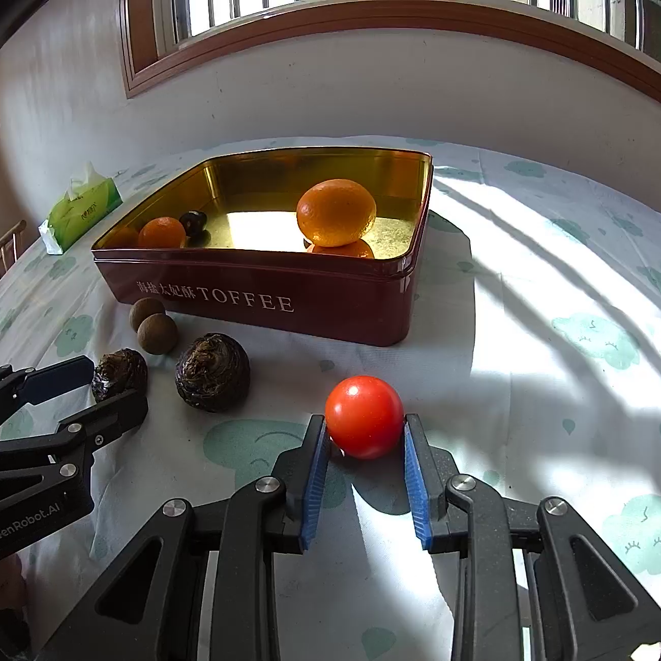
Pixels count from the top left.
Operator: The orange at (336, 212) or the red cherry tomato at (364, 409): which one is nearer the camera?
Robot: The red cherry tomato.
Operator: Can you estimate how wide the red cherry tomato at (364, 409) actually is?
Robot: 2.8 cm.
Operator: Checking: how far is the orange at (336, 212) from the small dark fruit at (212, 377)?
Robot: 9.5 cm.
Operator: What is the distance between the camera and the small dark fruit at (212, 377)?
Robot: 12.4 cm.
